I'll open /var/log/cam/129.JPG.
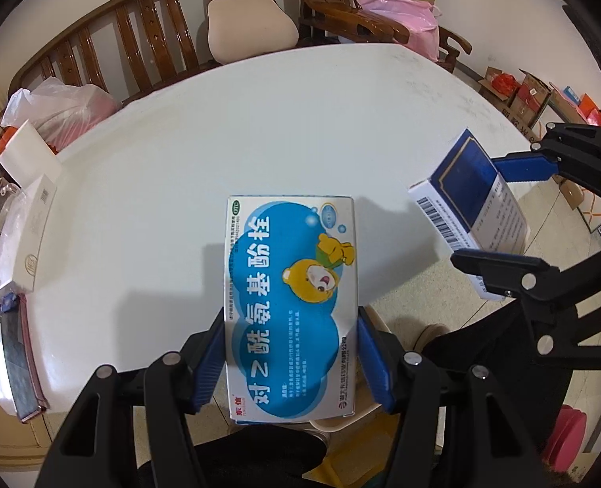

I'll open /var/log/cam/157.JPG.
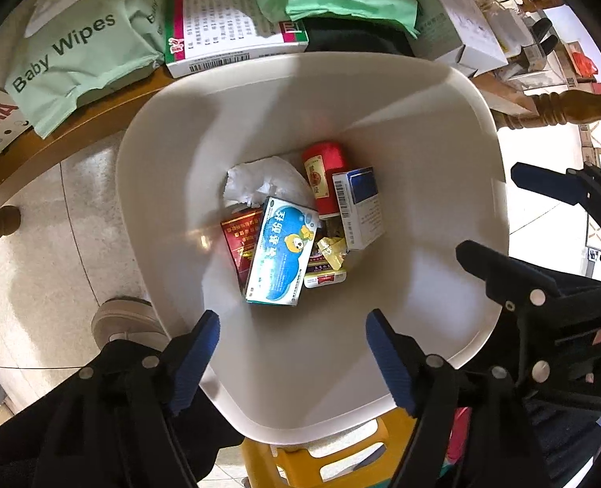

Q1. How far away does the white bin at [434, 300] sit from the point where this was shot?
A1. 21.2 centimetres.

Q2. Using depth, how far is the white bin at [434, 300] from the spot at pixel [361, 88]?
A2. 20.0 centimetres.

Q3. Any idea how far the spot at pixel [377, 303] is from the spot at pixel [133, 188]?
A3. 25.1 centimetres.

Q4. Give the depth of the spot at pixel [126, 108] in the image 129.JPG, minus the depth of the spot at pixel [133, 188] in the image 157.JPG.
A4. 23.9 centimetres.

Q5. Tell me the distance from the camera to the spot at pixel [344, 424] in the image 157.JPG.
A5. 13.0 centimetres.

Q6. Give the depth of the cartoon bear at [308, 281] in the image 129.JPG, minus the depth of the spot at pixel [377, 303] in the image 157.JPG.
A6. -15.7 centimetres.

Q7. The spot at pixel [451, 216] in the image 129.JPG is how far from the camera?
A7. 10.2 centimetres.

